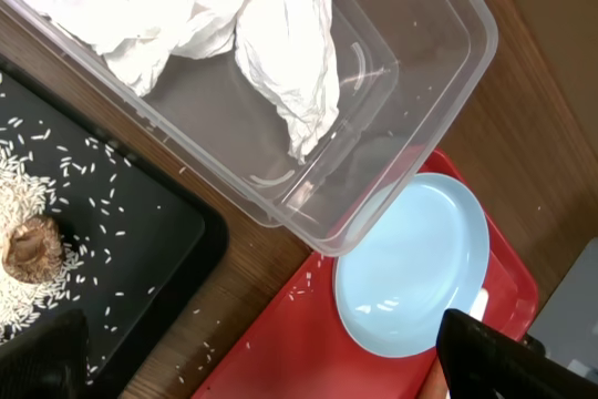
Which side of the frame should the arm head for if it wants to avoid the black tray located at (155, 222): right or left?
right
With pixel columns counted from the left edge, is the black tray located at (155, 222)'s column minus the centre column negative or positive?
negative
